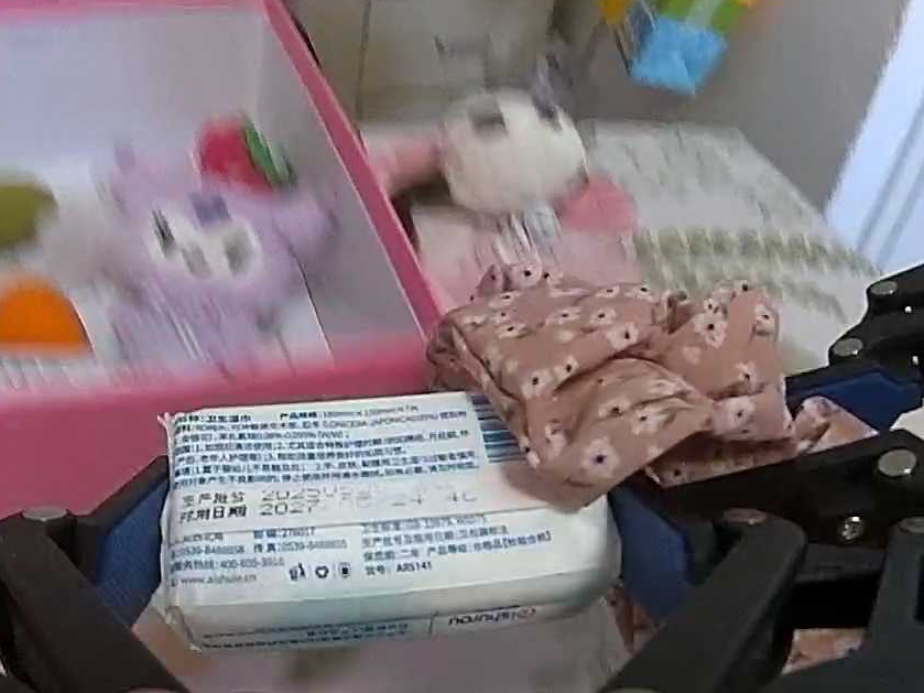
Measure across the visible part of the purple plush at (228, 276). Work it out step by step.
Actual span ≈ 8.1 cm
Endpoints: (109, 256), (298, 288)
Span in pixels = sqrt((298 - 109)^2 + (288 - 256)^2) = 192 px
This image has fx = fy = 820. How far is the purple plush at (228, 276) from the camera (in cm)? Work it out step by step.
Depth = focal length * actual span / span in pixels = 820 * 8.1 / 192 = 34.6 cm
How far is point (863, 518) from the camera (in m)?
0.117
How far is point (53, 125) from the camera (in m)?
0.432
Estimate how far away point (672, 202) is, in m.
0.517
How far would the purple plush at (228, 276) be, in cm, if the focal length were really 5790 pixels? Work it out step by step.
Depth = focal length * actual span / span in pixels = 5790 * 8.1 / 192 = 244.3 cm
